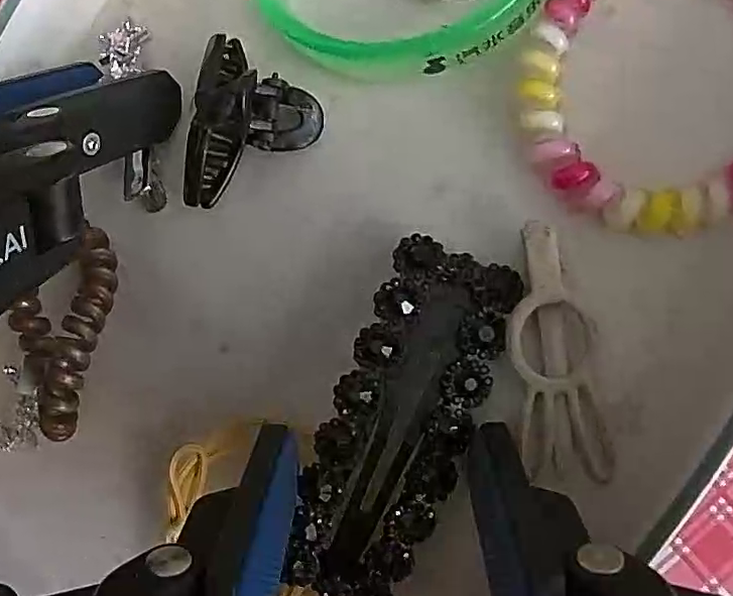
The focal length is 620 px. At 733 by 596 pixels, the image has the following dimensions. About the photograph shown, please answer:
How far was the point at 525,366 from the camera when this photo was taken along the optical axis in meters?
0.122

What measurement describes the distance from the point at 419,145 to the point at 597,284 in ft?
0.159

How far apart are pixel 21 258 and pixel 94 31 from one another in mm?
128

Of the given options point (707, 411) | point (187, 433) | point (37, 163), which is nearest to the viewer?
point (37, 163)

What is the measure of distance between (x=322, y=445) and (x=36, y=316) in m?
0.096

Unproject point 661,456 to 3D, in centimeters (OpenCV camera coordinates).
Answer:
(5.9, 3.2, 11.2)

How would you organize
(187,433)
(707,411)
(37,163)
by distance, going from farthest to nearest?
(187,433) > (707,411) > (37,163)

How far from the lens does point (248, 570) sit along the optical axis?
0.079 m

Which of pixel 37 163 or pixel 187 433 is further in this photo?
pixel 187 433

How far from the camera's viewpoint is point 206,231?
5.94 inches

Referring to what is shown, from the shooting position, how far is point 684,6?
113mm

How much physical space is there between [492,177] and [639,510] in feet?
0.249

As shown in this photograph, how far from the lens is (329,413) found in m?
0.138

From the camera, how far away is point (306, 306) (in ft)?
0.462

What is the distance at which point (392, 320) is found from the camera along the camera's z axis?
0.126m

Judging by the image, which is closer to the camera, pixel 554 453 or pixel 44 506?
pixel 554 453

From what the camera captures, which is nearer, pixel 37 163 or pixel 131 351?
pixel 37 163

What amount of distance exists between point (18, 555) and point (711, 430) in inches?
8.15

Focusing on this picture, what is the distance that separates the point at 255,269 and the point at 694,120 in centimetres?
10.5

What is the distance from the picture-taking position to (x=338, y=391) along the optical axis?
0.413ft

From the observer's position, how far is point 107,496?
0.160 meters

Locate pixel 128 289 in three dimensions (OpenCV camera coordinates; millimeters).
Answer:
(-64, -2, 159)

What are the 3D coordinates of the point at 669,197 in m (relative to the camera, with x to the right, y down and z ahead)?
(0.061, -0.020, 0.113)
